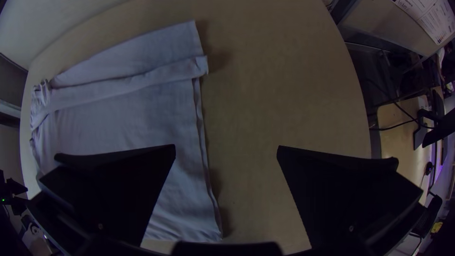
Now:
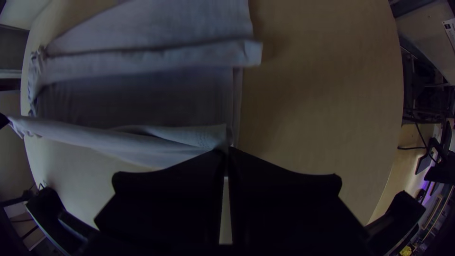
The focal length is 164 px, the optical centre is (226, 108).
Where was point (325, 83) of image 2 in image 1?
[265, 77]
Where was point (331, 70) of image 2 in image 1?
[268, 67]
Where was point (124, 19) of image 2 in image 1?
[116, 56]
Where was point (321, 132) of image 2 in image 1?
[272, 114]
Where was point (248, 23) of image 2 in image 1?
[199, 48]
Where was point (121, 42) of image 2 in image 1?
[114, 72]
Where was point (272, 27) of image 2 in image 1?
[217, 47]
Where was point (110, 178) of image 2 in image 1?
hidden
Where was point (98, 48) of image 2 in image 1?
[97, 78]
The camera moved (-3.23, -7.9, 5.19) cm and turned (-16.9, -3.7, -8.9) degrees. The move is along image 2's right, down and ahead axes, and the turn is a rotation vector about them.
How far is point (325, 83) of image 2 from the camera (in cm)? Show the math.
Same point in image 1: (265, 77)
Lens distortion: too large to triangulate
Depth ≈ 17.5 cm
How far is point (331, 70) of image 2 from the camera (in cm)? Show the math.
Same point in image 1: (268, 67)
Lens distortion: too large to triangulate
Depth ≈ 17.3 cm
